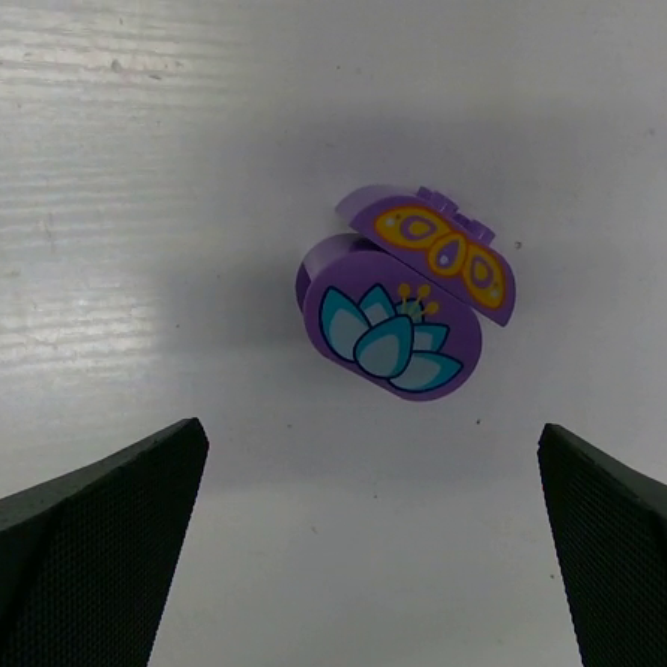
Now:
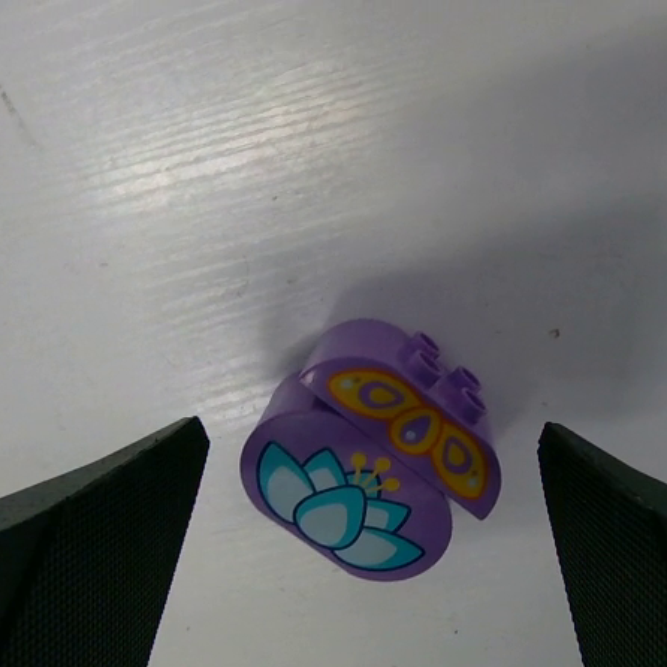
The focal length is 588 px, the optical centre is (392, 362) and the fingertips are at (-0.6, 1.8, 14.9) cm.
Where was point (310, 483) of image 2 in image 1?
[366, 320]
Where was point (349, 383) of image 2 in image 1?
[391, 221]
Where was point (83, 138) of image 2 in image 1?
out of view
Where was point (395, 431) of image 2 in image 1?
[432, 258]
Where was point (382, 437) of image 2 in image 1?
[421, 265]
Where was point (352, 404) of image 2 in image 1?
[395, 239]
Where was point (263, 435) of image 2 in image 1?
[323, 282]
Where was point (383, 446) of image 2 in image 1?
[423, 273]
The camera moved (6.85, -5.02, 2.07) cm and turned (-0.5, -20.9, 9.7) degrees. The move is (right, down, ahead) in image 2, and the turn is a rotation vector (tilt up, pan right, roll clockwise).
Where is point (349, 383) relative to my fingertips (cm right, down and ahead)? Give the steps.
In image 1: (391, 221)
Lens distortion: small
Without the rotation = (391, 221) rotated by (0.5, 20.9, -9.7) degrees = (588, 190)
Parallax in x = 588 - 349 = 239 px
Pixels from centre = 588 - 392 = 196 px
Depth = (focal length · move right - pixels from centre · move ahead) / parallax = (588 · 6.85 - 196 · 2.07) / 239 = (4027.8 - 405.72) / 239 = 3622.08 / 239 = 15.2 cm
Right of the camera = (x - centre x) · depth / focal length = (349 - 392) · 15.2 / 588 = -1.1 cm
Down from the camera = (y - centre y) · depth / focal length = (383 - 362) · 15.2 / 588 = 0.5 cm
From the fingertips = (right, down, depth) - fingertips = (-1.1, 0.5, 15.2) - (-0.6, 1.8, 14.9) = (-0.5, -1.3, 0.3) cm
If I closed now, would that point be between the fingertips? maybe
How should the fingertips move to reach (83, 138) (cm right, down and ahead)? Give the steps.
In image 1: out of view, so can't triangulate
Depth ≈ 15.7 cm
Right of the camera ≈ -8.4 cm
Down from the camera ≈ -6.1 cm
From the fingertips = (right, down, depth) - fingertips = (-8.4, -6.1, 15.7) - (-0.6, 1.8, 14.9) = (-7.8, -7.9, 0.8) cm
If I closed now, would that point be between the fingertips? no
